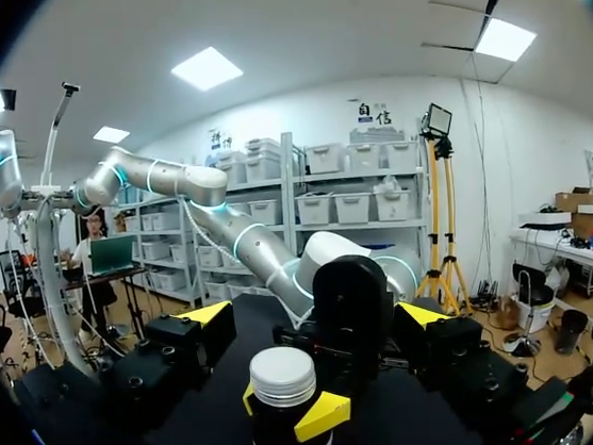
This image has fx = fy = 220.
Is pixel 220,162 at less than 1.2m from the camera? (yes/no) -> No.
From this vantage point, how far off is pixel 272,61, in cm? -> 187.7cm.
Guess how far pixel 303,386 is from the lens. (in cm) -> 10.5cm.
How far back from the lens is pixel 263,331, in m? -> 0.509m.
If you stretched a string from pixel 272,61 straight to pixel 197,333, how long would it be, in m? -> 2.494m.
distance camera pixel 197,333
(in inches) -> 3.0in.
